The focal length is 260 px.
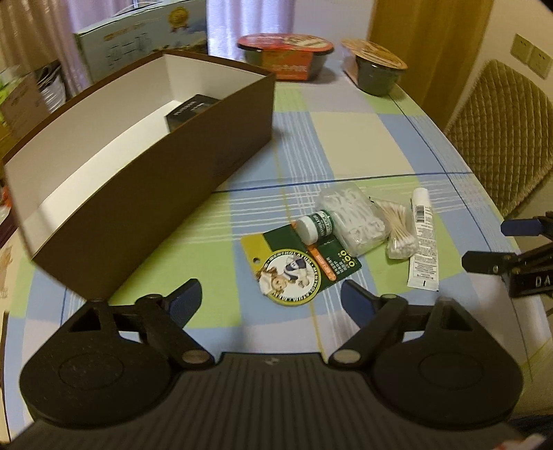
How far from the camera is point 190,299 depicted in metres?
0.122

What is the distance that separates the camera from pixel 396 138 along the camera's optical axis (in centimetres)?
42.3

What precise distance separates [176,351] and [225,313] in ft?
0.608

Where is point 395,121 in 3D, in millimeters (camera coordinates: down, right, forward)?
(-202, 251, 457)

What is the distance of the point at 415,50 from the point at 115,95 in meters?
0.847

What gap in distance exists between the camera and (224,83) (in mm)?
355

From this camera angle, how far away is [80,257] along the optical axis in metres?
0.175

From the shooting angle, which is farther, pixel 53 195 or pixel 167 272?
pixel 53 195

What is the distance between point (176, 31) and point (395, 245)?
1.782 ft

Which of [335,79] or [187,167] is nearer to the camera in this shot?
[187,167]

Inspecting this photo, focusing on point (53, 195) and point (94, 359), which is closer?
point (94, 359)

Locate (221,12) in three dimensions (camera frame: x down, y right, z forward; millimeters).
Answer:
(-1085, -272, 999)

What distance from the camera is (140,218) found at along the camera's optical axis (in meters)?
0.227

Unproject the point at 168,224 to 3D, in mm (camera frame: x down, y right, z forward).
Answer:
(5, -119, 275)

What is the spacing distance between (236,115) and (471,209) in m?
0.394

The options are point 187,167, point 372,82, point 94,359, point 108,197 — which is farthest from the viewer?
point 372,82

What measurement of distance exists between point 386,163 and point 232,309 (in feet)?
1.040

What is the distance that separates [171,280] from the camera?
0.253 m

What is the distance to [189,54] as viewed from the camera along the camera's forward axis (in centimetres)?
34.3

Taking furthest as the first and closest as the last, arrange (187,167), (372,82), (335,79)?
(335,79) > (372,82) > (187,167)

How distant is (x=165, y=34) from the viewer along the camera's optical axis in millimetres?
378

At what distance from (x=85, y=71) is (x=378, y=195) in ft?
1.795

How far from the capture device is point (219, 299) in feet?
0.805
